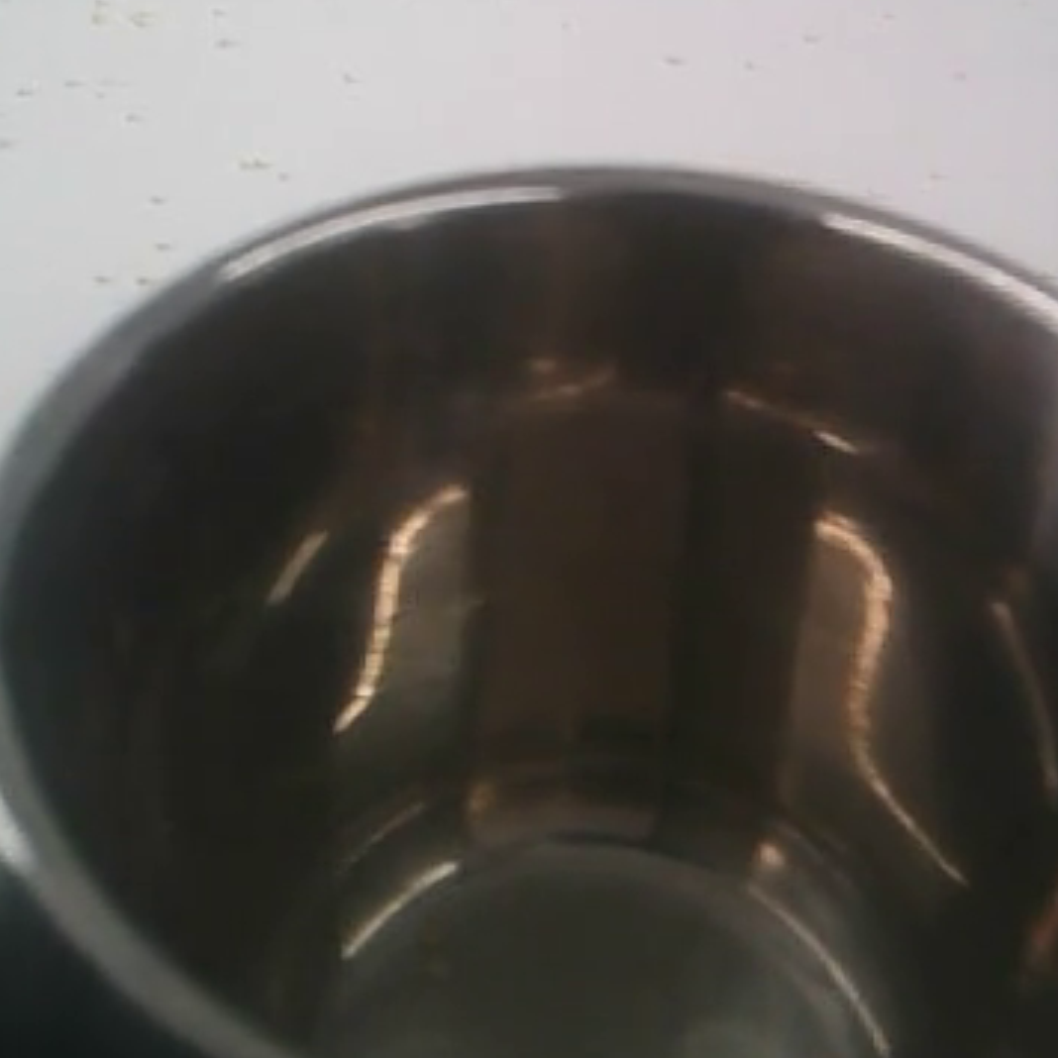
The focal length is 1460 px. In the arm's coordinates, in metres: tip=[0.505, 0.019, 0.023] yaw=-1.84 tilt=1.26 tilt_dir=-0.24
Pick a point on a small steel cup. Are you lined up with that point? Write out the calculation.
Small steel cup: pixel (637, 705)
Where the gripper would land if it went straight down: (622, 965)
Gap right in the picture ≈ 0.004 m
Gap up in the picture ≈ -0.008 m, ignoring height (the point only appears above the landing spot because of the viewpoint)
Picture right, in the arm's axes = (cos(yaw), sin(yaw)) = (cos(-1.84), sin(-1.84)) = (-0.266, -0.964)
Picture up, in the arm's axes = (-sin(yaw), cos(yaw)) = (0.964, -0.266)
Move = gap right × picture right + gap up × picture up = 0.004 × (-0.266, -0.964) + (-0.008) × (0.964, -0.266) = (-0.009, -0.002) m
Target = tip + move = (0.505, 0.019) + (-0.009, -0.002) = (0.496, 0.017) m
Length of the move = √((-0.009)² + (-0.002)²) = 0.009 m
Lined up (within 0.02 m)? 0.009 < 0.02, so yes
